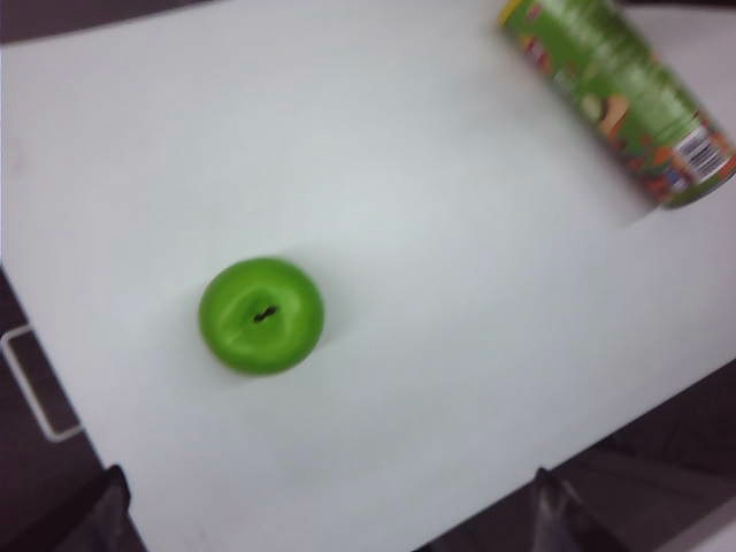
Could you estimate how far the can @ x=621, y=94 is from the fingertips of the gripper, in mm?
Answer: 388
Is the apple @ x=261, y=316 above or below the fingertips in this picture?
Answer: above
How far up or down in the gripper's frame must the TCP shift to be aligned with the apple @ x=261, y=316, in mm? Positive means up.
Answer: -102
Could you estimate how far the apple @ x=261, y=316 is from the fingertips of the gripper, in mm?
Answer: 243
